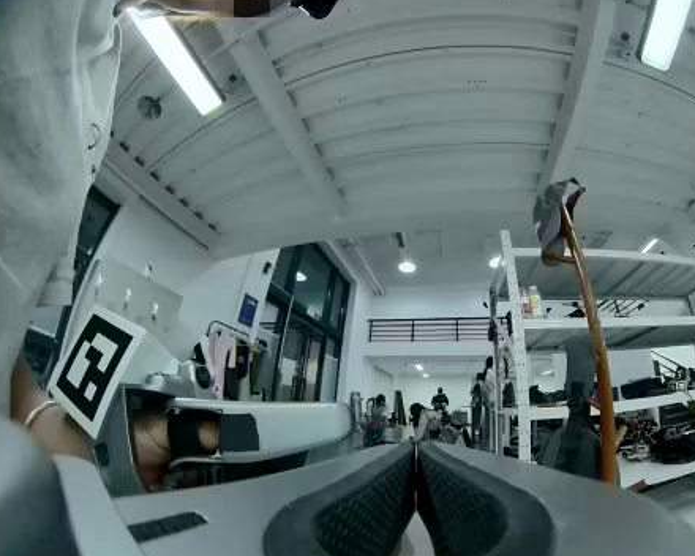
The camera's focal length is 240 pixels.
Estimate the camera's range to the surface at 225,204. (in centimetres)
about 272.5 centimetres
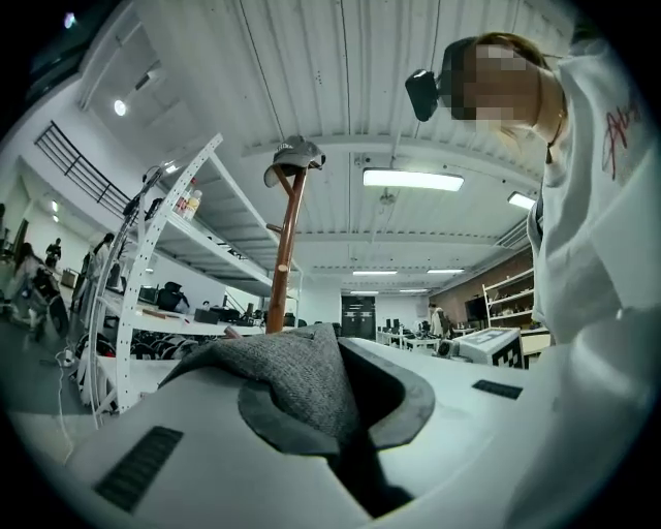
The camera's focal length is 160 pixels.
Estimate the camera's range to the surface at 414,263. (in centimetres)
about 439.9 centimetres
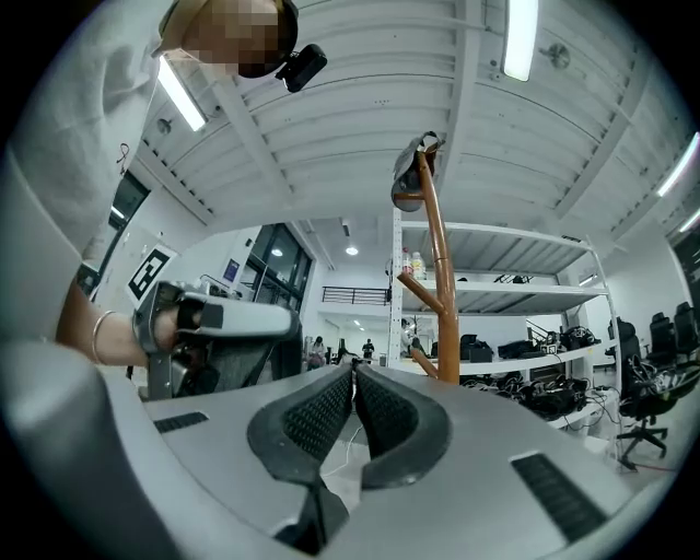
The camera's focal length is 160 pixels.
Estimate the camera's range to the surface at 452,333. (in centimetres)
about 21.5 centimetres
